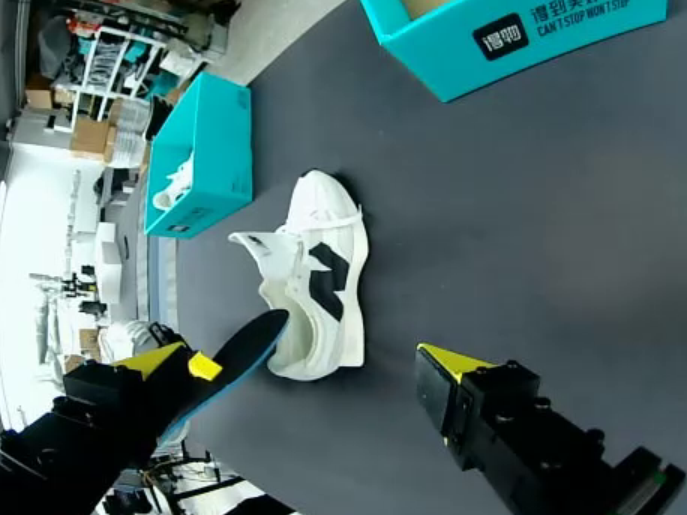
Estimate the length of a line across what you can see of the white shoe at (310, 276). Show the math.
True size ≈ 22.7 cm
Endpoints: (289, 207), (338, 365)
Size in pixels = √((338 − 289)² + (365 − 207)²) = 165 px
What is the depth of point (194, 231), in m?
0.819
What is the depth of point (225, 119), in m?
0.641
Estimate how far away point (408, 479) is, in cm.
31.4
